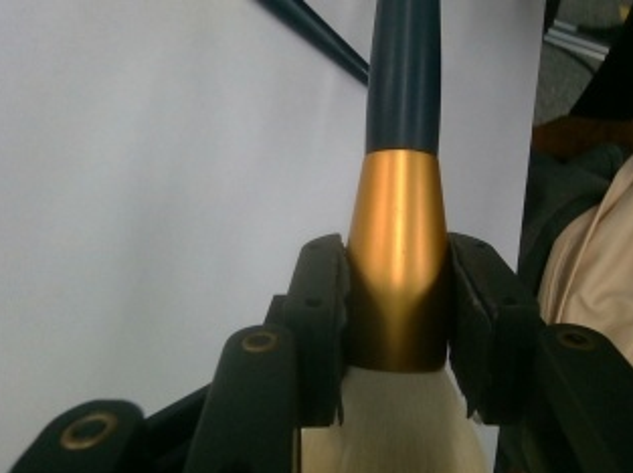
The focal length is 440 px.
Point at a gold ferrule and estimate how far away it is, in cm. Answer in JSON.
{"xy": [397, 233], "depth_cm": 7.7}
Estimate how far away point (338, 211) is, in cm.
22.1
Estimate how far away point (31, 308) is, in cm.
18.1
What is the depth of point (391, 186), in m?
0.079
